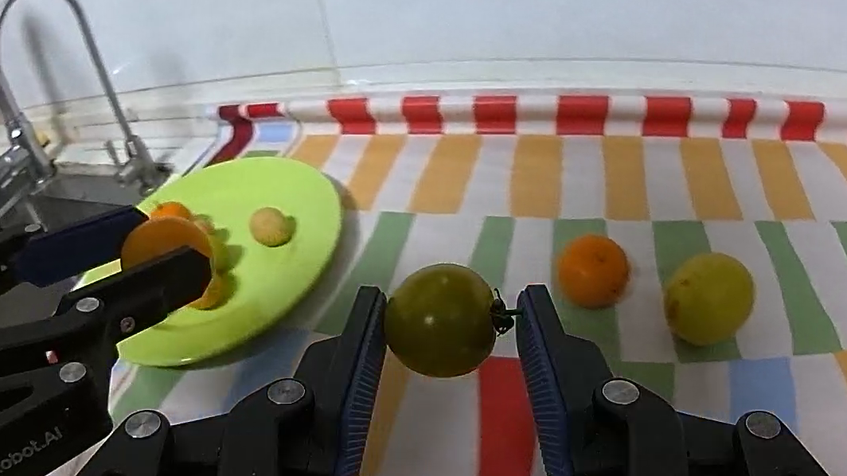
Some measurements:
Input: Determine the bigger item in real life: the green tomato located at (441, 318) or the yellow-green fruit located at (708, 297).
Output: the yellow-green fruit
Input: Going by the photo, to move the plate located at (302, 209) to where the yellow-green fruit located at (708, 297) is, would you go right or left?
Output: right
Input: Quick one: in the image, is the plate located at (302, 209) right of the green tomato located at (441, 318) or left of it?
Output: left
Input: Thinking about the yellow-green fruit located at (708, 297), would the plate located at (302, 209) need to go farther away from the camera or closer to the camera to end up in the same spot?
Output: closer
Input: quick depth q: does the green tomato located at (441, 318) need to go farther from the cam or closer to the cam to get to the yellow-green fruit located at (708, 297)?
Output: farther
